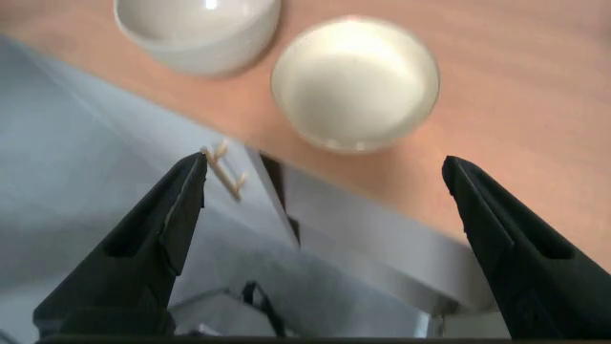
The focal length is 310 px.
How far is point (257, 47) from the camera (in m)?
0.296
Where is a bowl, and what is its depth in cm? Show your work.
Location: (355, 75)
Opposite edges: (297, 129), (414, 36)
Apparent size = sqrt((414 - 297)^2 + (129 - 36)^2) = 149 px
Physical size ≈ 14.0 cm
Depth = focal length * physical size / apparent size = 310 * 14.0 / 149 = 29.1 cm
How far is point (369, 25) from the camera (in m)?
0.302
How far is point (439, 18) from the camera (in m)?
0.360
